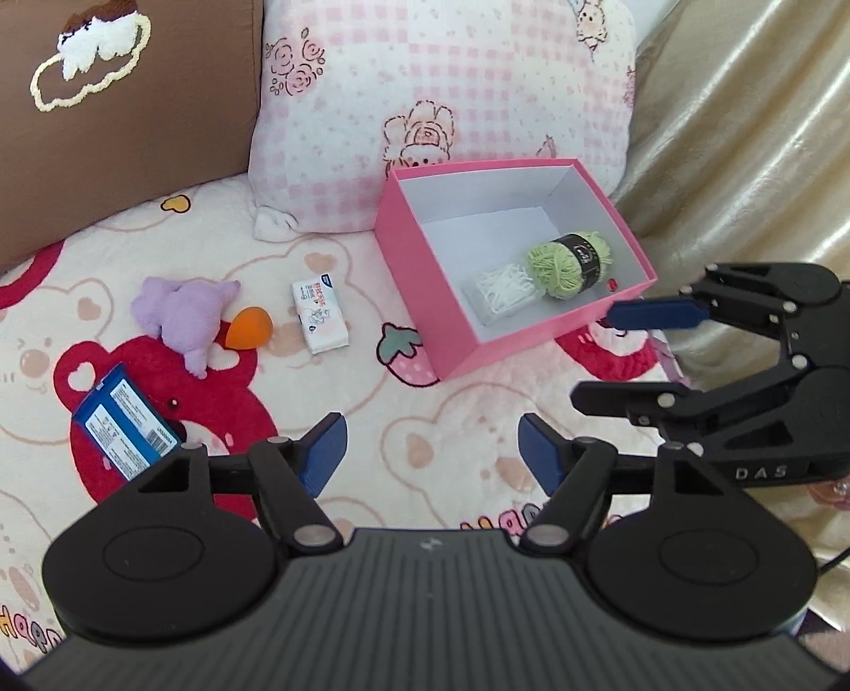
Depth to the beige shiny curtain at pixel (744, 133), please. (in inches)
About 21.2 inches.
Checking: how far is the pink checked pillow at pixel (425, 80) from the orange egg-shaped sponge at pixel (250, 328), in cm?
Around 34.1 centimetres, point to point.
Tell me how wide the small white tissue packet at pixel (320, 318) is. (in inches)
About 1.8 inches.
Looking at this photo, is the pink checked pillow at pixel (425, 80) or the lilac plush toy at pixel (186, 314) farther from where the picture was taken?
Farther: the pink checked pillow
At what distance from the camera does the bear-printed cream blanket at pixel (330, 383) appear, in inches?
I'd say 15.5 inches.
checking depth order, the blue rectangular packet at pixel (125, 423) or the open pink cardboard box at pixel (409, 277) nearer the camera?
The blue rectangular packet is nearer.
